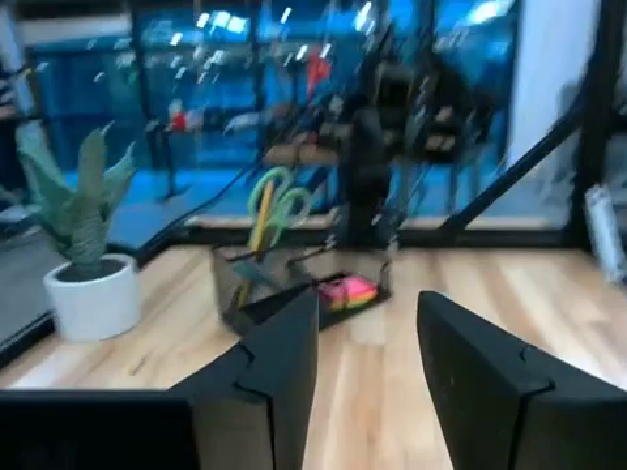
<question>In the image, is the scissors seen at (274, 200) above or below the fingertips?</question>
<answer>The scissors seen at (274, 200) appears above the fingertips in the image.</answer>
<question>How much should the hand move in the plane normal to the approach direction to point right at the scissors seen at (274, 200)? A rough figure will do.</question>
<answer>Move the gripper 0.08 m left and 0.08 m down.</answer>
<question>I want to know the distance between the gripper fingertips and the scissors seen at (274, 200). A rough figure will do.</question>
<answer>Distance from the fingertips to the scissors seen at (274, 200): 0.42 m.</answer>
